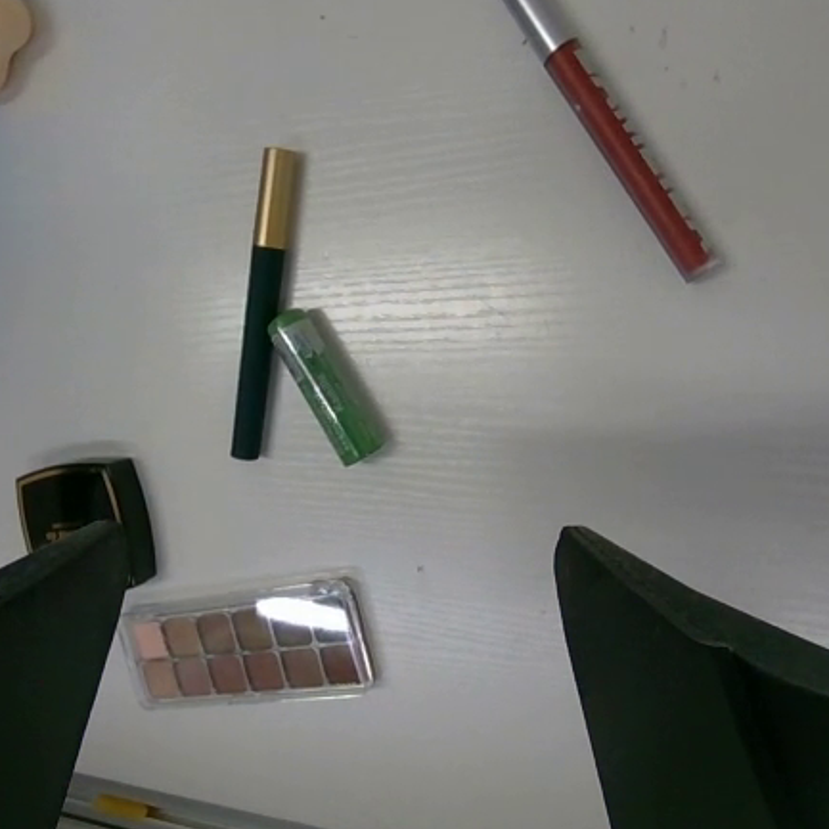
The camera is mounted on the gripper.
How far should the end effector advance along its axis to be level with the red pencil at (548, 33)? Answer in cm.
19.3 cm more.

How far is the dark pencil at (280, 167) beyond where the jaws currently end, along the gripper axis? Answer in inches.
7.9 in ahead.

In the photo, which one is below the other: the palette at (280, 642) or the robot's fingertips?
The palette at (280, 642) appears below the robot's fingertips in the photo.

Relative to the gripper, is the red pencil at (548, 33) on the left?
no

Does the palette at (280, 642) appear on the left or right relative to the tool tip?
I'd say left.

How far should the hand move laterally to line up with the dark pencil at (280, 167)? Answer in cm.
3.1 cm left or so.

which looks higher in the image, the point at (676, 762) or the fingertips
In the image, the fingertips appear higher than the point at (676, 762).

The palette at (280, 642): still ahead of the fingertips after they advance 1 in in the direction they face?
yes

